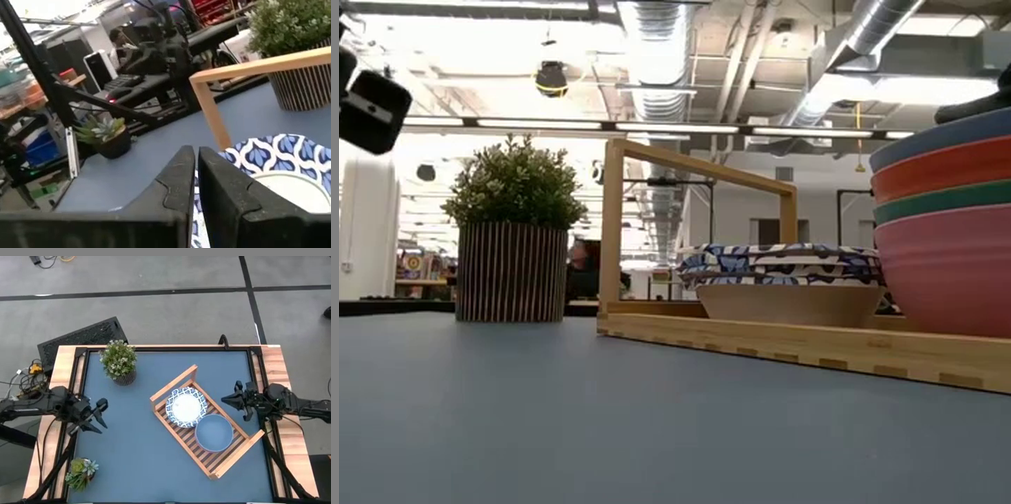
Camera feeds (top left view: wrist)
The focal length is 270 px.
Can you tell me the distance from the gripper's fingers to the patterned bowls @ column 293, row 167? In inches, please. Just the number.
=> 8.0
